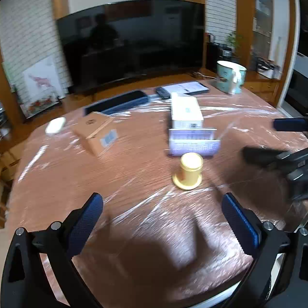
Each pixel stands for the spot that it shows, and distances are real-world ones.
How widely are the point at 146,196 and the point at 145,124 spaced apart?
151 mm

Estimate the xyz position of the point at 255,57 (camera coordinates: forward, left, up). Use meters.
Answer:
(1.398, -1.423, 1.384)

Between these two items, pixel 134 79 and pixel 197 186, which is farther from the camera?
pixel 134 79

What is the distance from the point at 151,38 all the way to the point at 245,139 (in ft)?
3.830

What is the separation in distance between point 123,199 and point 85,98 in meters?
1.227

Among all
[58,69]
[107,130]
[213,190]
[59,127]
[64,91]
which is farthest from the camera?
[64,91]

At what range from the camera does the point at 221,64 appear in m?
0.329

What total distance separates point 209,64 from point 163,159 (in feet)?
5.266

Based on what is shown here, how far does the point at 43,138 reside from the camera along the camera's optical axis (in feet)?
0.975

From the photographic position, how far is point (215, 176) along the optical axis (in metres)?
0.197

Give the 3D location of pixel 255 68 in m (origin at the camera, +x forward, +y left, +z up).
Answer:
(1.511, -1.459, 1.265)

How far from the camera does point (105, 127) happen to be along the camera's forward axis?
228 mm

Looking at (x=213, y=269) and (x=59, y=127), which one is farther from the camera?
(x=59, y=127)

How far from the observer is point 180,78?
1230mm

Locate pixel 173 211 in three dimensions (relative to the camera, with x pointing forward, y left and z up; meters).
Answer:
(0.170, -0.023, -0.071)

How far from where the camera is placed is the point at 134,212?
0.174 m

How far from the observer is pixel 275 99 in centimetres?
170.3

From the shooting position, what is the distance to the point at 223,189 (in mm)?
182

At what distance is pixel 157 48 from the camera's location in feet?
3.348

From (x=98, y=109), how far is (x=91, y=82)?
95.0 centimetres

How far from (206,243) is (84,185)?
186mm

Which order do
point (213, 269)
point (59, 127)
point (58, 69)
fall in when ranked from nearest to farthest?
1. point (213, 269)
2. point (59, 127)
3. point (58, 69)
